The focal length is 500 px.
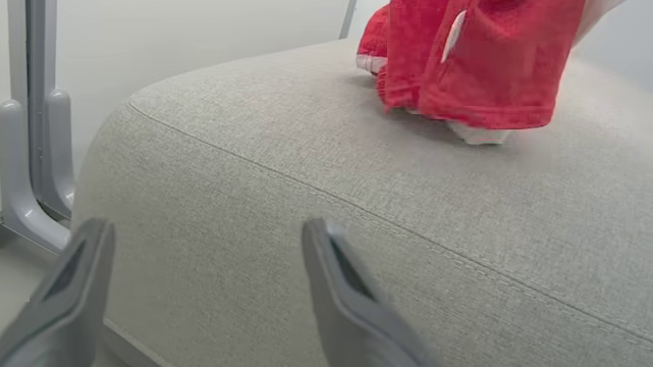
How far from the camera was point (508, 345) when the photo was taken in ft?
1.01

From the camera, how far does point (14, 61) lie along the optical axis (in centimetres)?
57.0

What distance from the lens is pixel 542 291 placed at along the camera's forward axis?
0.31 m

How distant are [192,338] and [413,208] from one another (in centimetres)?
21.5

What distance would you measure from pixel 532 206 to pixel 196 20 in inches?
28.03

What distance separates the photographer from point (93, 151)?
43.3 centimetres

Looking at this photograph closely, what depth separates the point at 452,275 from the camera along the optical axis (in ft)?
1.05

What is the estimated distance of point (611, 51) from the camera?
51.16 inches

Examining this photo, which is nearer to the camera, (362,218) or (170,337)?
(362,218)

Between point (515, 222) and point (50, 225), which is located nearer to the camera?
point (515, 222)

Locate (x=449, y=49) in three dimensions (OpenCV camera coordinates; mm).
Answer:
(89, -100, 397)

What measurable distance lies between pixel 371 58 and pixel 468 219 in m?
0.21

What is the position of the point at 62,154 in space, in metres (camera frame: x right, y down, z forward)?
(-0.394, -0.045, 0.692)

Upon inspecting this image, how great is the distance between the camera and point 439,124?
17.33 inches

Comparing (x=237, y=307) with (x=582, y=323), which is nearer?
(x=582, y=323)

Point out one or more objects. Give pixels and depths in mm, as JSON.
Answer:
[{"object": "clothing", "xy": [491, 17], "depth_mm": 388}]

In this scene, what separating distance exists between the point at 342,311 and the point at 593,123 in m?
0.55

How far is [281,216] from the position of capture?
1.161 ft
